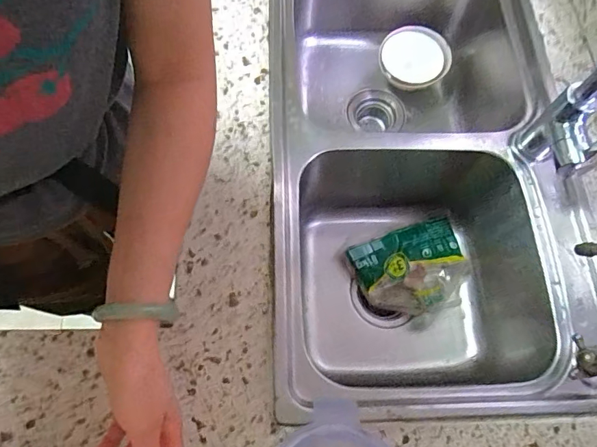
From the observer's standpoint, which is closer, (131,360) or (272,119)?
(131,360)

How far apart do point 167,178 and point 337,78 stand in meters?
0.611

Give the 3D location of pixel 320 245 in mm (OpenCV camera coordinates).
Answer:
(37, 35, 742)

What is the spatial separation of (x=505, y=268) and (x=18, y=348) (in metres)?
0.606

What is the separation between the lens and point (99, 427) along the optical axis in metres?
0.450

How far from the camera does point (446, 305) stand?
0.689m

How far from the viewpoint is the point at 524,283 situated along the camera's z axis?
0.590m

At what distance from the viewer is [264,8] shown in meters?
0.669

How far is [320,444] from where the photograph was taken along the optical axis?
0.453 meters

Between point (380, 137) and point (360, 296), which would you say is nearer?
point (380, 137)

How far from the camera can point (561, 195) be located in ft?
1.885

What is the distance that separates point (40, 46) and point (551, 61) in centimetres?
66.9

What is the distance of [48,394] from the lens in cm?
46.1

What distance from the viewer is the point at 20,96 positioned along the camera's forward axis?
0.281 meters

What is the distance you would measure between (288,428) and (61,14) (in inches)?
15.85

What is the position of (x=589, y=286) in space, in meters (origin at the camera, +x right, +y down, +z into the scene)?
(0.345, 0.074, 0.535)

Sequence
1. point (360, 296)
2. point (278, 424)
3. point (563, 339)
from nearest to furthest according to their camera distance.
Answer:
1. point (278, 424)
2. point (563, 339)
3. point (360, 296)

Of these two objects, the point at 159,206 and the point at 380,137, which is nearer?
the point at 159,206

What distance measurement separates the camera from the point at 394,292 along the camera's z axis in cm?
69.8

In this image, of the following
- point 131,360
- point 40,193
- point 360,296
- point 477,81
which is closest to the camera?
point 131,360

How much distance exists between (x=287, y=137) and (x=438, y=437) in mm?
391

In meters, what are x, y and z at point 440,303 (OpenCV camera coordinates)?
(0.217, 0.122, 0.690)

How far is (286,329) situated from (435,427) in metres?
0.184
